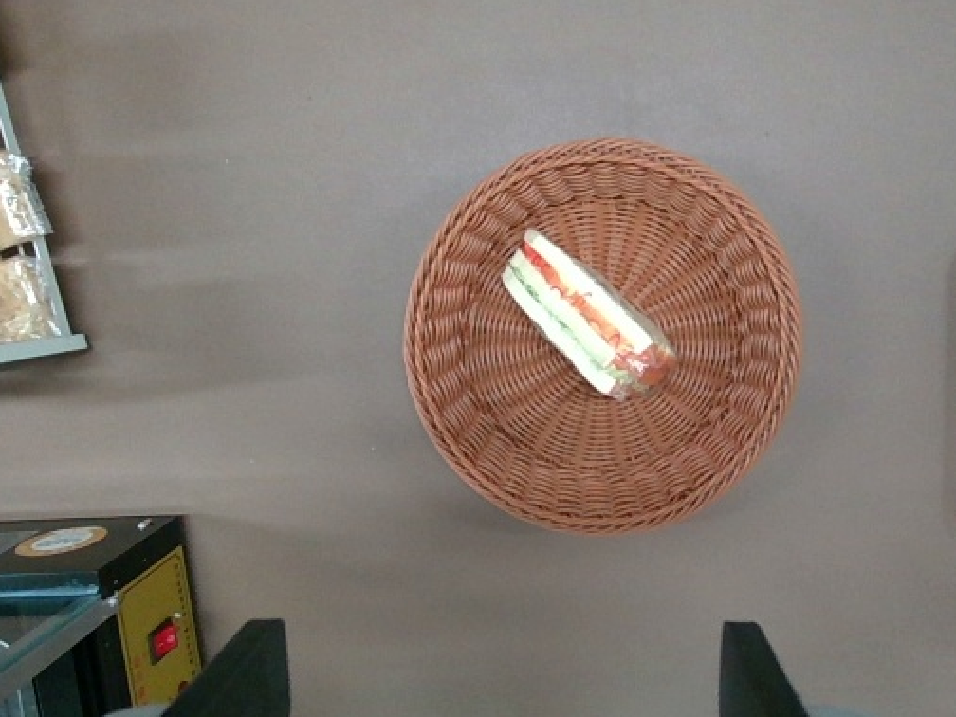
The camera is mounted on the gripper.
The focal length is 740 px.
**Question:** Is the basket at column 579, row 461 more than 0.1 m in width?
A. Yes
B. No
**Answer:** A

